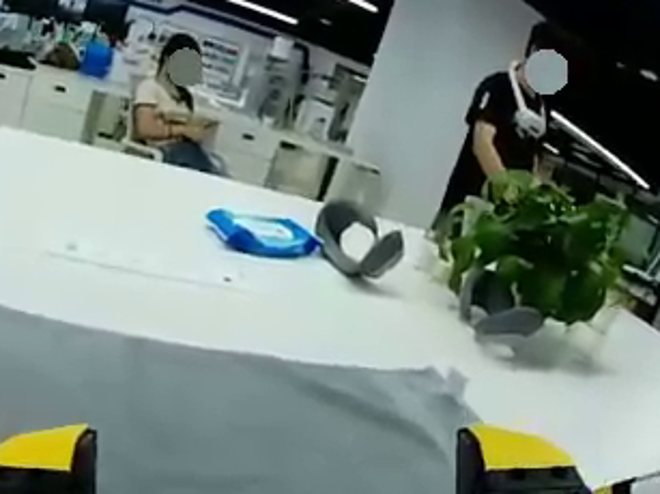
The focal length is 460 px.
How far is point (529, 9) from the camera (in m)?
3.20
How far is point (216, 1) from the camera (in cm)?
532.3
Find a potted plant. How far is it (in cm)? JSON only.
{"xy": [523, 245], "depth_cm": 70.1}
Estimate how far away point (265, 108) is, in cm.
360.1
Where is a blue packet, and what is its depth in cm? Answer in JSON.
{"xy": [256, 235], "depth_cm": 71.5}
